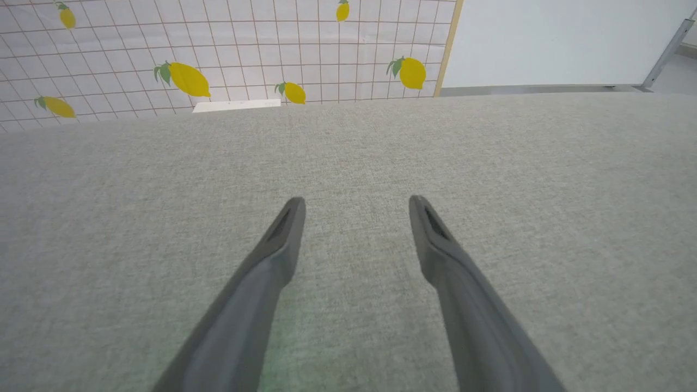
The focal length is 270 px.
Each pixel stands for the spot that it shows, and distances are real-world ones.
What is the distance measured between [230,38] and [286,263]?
692 millimetres

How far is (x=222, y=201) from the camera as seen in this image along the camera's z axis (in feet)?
0.493

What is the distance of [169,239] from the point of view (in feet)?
0.427

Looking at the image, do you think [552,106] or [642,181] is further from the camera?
[552,106]

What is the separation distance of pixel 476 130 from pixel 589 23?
117.8 centimetres

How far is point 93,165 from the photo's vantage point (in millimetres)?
177

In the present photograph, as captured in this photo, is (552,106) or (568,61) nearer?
(552,106)

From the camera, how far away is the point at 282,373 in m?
0.090

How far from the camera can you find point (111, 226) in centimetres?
13.5

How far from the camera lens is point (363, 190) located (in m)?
0.159

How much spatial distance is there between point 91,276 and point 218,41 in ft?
2.147

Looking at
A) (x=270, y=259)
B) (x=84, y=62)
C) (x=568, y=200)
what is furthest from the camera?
(x=84, y=62)

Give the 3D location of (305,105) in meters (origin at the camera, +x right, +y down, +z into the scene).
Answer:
(-0.038, -0.075, 0.251)

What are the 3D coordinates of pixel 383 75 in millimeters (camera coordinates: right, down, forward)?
(103, -305, 739)

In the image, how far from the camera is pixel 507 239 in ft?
0.441

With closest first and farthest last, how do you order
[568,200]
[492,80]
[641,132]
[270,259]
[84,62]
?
[270,259] → [568,200] → [641,132] → [84,62] → [492,80]

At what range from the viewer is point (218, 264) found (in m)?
0.120

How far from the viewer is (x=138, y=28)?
1.864 feet

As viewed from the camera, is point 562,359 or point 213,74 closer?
point 562,359

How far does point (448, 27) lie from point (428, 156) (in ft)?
2.169

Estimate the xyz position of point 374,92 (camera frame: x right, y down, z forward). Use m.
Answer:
(0.080, -0.267, 0.765)

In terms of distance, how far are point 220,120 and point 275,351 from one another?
0.196m

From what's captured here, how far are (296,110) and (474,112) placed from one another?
0.165 m
